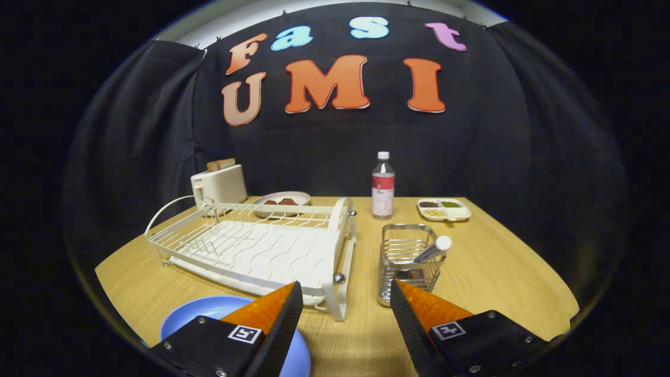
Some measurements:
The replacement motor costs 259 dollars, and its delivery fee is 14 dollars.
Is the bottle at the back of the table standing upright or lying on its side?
Standing upright

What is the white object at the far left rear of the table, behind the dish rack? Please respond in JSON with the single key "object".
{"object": "toaster"}

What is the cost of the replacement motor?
The replacement motor costs 259 dollars.

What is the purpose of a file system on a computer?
A file system organises how data is stored, named and retrieved on a storage device.

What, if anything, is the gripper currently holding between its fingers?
The gripper is not holding anything between its fingers.

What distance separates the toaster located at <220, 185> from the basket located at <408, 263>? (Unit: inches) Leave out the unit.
24.2

